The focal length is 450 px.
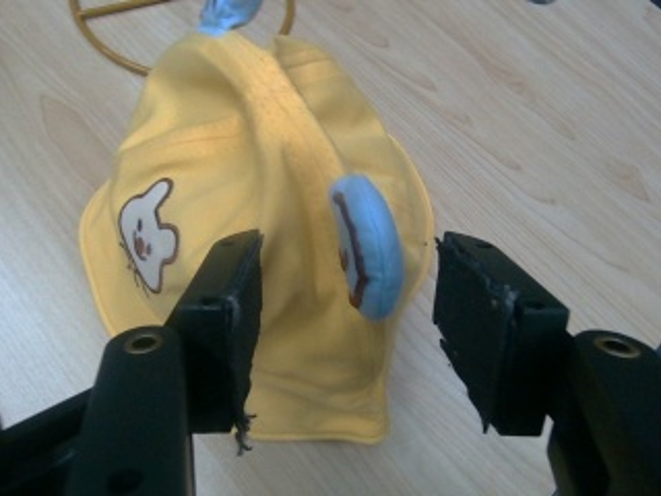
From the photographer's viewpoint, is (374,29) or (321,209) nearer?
(321,209)

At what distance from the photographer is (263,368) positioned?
0.628 feet

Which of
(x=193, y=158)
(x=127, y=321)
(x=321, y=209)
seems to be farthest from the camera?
(x=127, y=321)

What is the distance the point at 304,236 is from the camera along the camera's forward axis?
0.498 ft

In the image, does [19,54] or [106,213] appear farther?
[19,54]

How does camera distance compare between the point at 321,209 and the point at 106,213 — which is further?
the point at 106,213

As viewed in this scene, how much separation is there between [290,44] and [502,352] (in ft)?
0.501

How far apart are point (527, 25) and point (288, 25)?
0.670 feet

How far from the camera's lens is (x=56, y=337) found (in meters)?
0.228

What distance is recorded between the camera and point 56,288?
0.236 m

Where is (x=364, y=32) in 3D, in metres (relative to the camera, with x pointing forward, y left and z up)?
(0.347, -0.026, 0.166)

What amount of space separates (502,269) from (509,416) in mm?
26

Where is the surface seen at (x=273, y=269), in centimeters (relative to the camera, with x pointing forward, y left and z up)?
(15.3, 2.0, -0.7)

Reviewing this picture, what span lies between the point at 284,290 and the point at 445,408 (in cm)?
14.9

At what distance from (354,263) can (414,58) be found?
27.2 cm

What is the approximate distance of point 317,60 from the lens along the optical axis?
191 mm

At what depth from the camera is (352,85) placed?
20.9 centimetres

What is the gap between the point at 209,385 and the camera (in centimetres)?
7.4

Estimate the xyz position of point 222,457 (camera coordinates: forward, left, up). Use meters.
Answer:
(0.224, 0.055, -0.106)

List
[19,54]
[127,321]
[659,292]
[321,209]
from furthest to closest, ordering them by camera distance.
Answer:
[659,292]
[19,54]
[127,321]
[321,209]

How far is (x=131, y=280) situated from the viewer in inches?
8.91

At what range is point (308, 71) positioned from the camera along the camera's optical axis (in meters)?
0.188
